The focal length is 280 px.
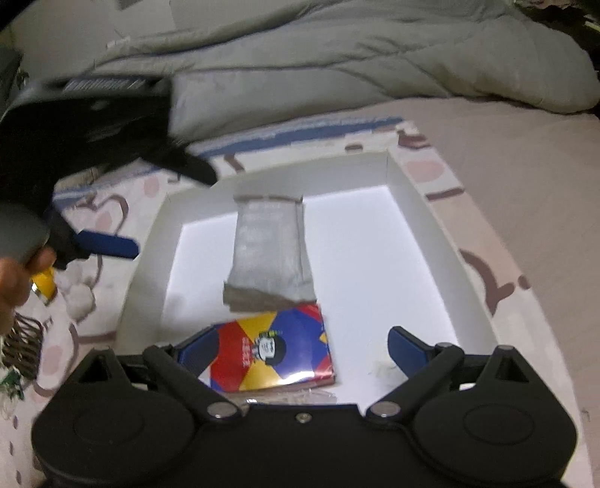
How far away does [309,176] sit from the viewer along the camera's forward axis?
12.14 inches

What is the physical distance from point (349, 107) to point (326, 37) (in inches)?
6.95

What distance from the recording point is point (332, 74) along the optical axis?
46.7cm

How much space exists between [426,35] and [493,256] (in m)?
0.554

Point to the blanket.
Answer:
[93,225]

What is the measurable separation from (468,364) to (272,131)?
47.6 cm

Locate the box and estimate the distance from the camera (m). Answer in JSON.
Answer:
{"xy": [419, 209], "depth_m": 0.241}

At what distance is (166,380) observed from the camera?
0.065 metres

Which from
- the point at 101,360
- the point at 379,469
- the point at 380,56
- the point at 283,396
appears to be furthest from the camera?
the point at 380,56

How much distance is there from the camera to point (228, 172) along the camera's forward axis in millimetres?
354

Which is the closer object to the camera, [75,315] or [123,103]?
[123,103]

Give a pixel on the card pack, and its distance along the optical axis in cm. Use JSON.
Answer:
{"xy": [274, 350], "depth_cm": 19.1}

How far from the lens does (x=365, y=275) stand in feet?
0.807

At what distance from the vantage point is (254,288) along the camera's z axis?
0.726 ft

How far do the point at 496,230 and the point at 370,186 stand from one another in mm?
161

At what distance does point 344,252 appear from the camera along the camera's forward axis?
266 millimetres

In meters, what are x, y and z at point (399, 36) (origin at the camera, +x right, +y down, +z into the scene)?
(0.198, -0.482, 0.429)

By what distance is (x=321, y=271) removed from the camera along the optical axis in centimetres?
25.5

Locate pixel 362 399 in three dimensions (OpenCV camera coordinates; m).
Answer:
(0.039, 0.097, 0.178)

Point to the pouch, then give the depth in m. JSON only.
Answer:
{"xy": [267, 255], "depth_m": 0.248}

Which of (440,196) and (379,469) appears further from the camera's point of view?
(440,196)
